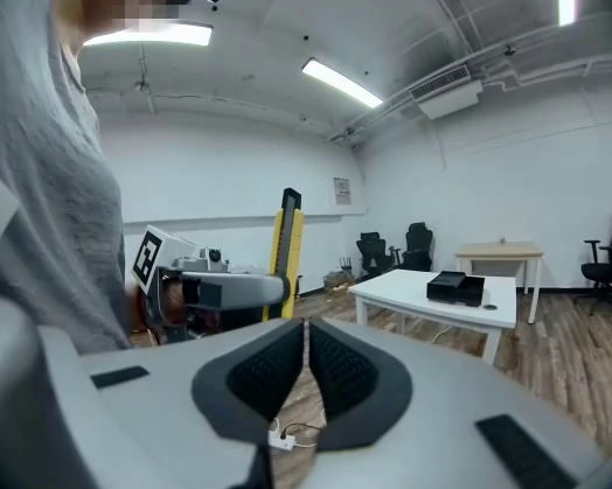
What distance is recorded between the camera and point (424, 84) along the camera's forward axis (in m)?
1.479

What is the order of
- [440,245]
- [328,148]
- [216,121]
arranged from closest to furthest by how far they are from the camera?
[216,121] < [440,245] < [328,148]

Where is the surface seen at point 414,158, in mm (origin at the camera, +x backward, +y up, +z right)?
(-2580, 1468, 1885)

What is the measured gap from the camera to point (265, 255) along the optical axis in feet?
8.333

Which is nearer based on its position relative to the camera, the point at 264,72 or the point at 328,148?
the point at 264,72

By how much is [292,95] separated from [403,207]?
2.623 meters

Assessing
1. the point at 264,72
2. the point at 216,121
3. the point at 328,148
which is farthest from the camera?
the point at 328,148

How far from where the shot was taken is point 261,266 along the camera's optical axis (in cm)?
250.3

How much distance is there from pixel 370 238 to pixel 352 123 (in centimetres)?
190.9

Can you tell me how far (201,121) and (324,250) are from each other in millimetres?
2824

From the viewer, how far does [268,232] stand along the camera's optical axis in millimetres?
2547

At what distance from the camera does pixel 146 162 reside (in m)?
1.598

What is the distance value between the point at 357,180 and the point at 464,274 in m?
3.233

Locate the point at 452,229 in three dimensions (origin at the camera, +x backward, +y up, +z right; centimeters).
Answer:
(-225.7, 19.8, 224.3)

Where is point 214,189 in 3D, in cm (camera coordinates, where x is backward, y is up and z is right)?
(-209.0, 71.2, -120.8)

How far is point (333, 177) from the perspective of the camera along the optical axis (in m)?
3.173

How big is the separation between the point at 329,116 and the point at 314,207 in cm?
164.9

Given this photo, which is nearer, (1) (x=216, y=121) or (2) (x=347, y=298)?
(1) (x=216, y=121)

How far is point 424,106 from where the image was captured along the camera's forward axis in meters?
1.762

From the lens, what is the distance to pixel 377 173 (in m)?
3.260

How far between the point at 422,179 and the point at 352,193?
1.357 meters

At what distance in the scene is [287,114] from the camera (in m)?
2.225

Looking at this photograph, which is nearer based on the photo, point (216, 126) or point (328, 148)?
point (216, 126)
